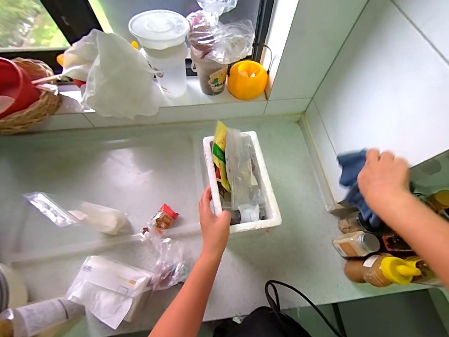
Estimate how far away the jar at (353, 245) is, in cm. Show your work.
Edge pixels: (335, 249), (378, 239)
Actual size ≈ 11.7 cm
Size in pixels = √((378 − 335)² + (249 − 239)²) = 44 px
Focal length ≈ 190 px
Depth = focal length × actual size / size in pixels = 190 × 11.7 / 44 = 50.5 cm
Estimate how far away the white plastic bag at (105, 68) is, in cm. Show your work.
Edge pixels: (62, 71), (157, 71)
Actual size ≈ 27.6 cm
Size in pixels = 157 − 62 = 95 px
Depth = focal length × actual size / size in pixels = 190 × 27.6 / 95 = 55.2 cm
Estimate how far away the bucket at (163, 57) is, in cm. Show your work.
Edge pixels: (139, 13), (183, 93)
Actual size ≈ 27.3 cm
Size in pixels = √((183 − 139)² + (93 − 13)²) = 91 px
Depth = focal length × actual size / size in pixels = 190 × 27.3 / 91 = 57.0 cm
